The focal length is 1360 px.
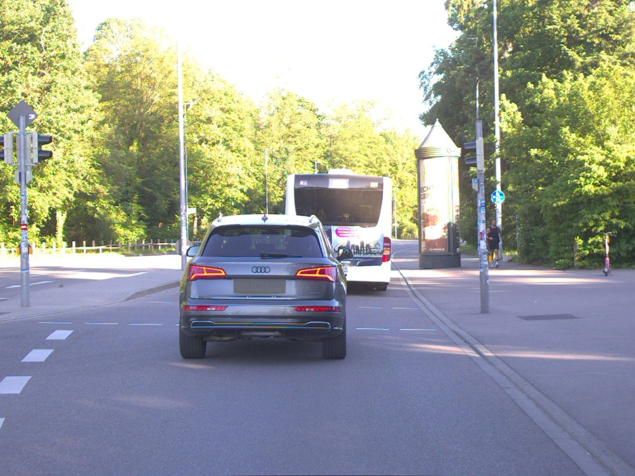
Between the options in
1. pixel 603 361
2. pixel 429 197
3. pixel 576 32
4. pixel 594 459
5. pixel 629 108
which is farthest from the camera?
pixel 576 32

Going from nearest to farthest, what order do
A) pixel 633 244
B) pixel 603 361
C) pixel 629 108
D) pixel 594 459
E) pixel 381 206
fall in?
pixel 594 459 → pixel 603 361 → pixel 381 206 → pixel 633 244 → pixel 629 108

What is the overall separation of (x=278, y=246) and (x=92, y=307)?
31.3 ft

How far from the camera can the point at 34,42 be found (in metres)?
78.7

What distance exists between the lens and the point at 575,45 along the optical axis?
6016 cm

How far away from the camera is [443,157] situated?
49502mm

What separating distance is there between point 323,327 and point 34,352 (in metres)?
3.54

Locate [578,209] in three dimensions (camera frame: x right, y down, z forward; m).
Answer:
(8.51, -0.93, 44.23)

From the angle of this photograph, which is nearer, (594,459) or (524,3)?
(594,459)

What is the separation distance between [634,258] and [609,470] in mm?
35728

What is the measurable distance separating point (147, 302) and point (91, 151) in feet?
167

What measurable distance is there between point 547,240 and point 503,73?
65.4 ft

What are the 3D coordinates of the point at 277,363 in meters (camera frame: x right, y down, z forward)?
(-0.42, 1.33, 14.44)

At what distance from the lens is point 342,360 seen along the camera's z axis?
1472cm

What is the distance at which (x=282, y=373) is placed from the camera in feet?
44.6

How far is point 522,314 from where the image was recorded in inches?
870

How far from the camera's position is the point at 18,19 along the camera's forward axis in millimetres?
77000

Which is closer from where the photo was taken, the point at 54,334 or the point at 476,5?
the point at 54,334

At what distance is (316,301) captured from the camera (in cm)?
1418

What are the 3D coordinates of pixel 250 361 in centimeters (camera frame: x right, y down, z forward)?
(-72, 131, 1454)

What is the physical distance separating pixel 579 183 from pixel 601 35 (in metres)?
15.4

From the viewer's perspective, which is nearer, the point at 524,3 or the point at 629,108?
the point at 629,108

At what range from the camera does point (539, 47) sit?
63710mm
